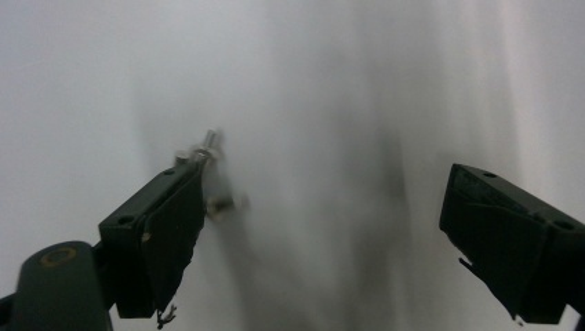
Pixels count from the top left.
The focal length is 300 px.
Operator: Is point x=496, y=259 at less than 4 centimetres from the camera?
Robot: No.
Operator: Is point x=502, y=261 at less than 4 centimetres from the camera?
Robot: No.
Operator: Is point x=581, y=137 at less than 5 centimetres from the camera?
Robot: No.
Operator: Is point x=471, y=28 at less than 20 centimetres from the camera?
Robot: Yes.
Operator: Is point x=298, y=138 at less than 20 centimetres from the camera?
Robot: Yes.
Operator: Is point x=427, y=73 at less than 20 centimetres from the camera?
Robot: Yes.
